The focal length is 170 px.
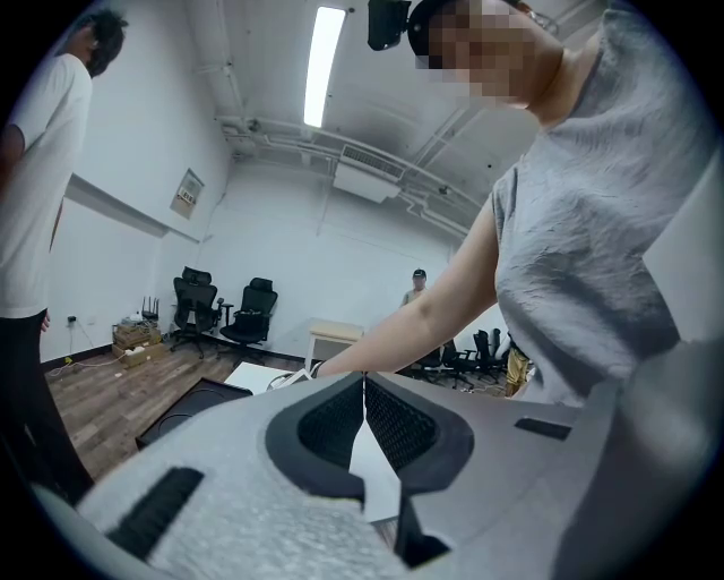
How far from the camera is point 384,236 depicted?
2.915m

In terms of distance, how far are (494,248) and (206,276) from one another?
2295 millimetres

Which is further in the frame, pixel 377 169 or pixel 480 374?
pixel 480 374

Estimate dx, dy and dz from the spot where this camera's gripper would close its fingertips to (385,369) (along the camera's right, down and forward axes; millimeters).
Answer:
(34, 91, 179)

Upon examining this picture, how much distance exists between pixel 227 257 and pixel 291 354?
176.4 cm

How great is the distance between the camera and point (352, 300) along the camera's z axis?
107.37 inches

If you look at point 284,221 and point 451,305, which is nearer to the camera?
point 451,305

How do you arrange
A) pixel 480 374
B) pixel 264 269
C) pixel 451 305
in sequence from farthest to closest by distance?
pixel 480 374, pixel 264 269, pixel 451 305

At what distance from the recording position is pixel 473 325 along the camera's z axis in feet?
11.620

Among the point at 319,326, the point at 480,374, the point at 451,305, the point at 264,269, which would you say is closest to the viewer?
the point at 451,305

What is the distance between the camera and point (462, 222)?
3.173 m

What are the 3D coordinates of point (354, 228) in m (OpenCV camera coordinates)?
(-0.121, -1.021, 2.763)

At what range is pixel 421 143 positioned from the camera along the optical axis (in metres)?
1.903

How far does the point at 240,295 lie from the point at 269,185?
5.949 ft

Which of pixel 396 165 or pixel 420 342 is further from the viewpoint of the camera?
pixel 396 165

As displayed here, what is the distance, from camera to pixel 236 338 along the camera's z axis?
66.49 inches

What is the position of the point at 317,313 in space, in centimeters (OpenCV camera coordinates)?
(-68.6, 36.8, 256.9)

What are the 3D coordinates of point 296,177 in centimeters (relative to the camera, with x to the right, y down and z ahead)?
(-108.6, -187.7, 246.5)

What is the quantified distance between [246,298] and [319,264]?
1.202 meters

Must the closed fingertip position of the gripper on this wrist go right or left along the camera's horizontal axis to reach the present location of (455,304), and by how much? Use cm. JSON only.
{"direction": "right", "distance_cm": 14.6}

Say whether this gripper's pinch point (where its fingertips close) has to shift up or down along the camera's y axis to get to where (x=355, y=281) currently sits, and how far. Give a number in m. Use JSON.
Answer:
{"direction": "up", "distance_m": 0.180}

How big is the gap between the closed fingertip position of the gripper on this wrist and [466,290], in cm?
22.0

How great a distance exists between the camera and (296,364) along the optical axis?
2346 mm

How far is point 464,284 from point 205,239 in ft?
10.601

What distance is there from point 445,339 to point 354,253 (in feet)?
8.462

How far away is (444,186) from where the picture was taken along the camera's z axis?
2.018 meters

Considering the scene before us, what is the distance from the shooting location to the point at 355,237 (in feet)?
9.080
